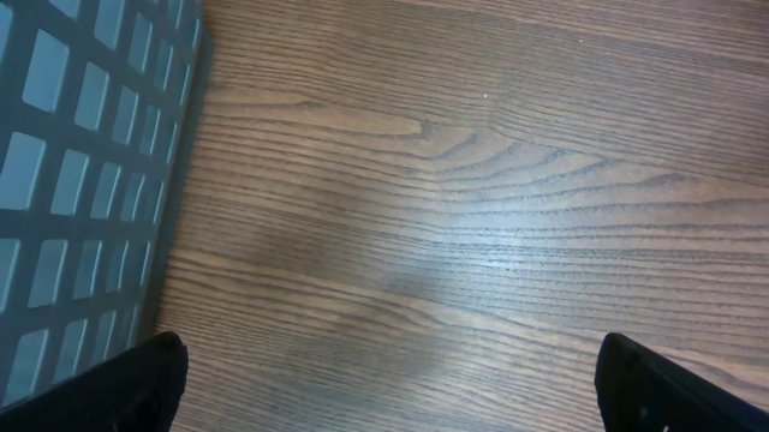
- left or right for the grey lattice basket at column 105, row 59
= left
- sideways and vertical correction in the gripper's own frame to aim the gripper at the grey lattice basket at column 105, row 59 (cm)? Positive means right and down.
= [-11.8, -6.0]
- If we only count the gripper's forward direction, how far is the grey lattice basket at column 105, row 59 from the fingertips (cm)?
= 10.4
